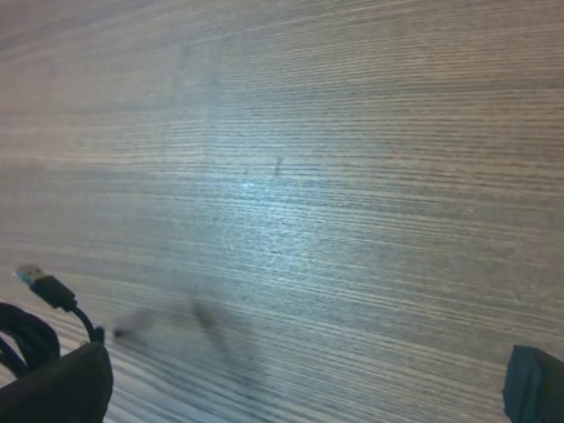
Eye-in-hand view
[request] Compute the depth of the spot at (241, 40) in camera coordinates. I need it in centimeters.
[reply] Approx. 29.6 cm.
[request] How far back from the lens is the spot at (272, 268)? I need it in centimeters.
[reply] Approx. 25.1 cm.
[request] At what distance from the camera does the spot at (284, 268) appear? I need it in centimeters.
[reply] Approx. 24.7 cm.
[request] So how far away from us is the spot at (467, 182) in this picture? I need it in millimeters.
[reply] Approx. 204 mm.
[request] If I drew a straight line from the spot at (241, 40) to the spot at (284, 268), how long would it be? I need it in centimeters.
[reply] Approx. 16.4 cm.
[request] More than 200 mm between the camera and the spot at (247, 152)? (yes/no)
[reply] Yes.
